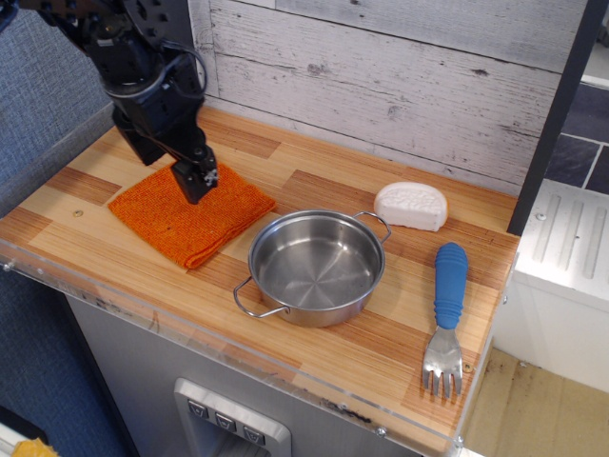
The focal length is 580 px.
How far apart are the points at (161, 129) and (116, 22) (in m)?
0.08
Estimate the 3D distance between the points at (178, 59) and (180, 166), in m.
0.07
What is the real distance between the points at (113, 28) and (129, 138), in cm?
11.2
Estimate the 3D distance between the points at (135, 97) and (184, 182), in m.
0.07
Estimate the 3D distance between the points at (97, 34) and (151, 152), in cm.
13.8
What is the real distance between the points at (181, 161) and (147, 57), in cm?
7.9
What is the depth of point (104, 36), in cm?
31.9
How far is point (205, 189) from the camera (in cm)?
43.0
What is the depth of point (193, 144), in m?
0.38
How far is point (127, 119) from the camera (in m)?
0.41
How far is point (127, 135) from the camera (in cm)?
41.9
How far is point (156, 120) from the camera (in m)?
0.37
